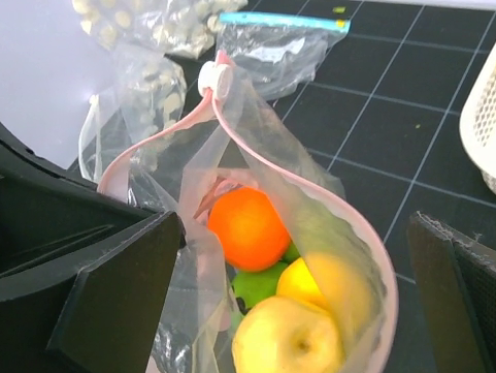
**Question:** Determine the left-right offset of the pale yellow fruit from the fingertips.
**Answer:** That's 5 millimeters left.

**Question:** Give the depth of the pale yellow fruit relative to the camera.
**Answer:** Roughly 241 millimeters from the viewpoint.

